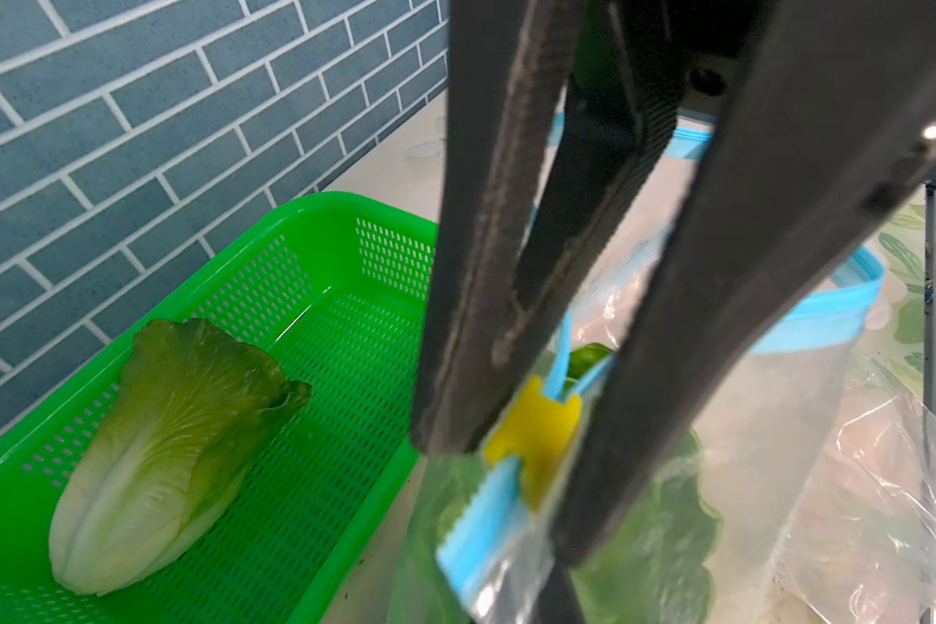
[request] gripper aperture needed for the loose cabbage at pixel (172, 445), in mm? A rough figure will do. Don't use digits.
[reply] One hundred three millimetres.
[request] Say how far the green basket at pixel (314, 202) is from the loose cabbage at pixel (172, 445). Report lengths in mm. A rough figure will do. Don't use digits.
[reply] Two hundred twenty-seven millimetres.
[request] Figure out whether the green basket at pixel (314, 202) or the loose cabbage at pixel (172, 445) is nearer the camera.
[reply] The loose cabbage.
